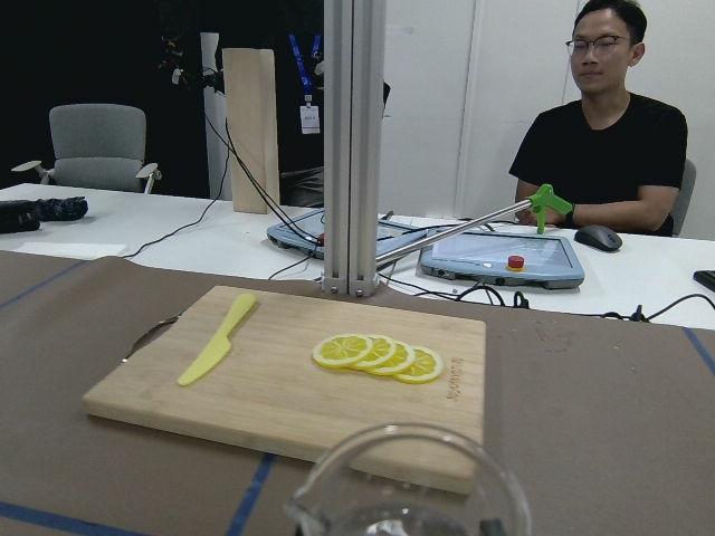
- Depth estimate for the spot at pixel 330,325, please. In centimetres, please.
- 55.6 cm
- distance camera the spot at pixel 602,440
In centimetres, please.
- 42.7 cm
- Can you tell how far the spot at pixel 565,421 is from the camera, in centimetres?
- 44.6 cm
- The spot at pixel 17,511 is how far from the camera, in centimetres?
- 34.7 cm
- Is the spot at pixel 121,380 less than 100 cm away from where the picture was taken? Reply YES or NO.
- YES
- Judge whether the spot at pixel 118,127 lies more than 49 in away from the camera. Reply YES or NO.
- YES
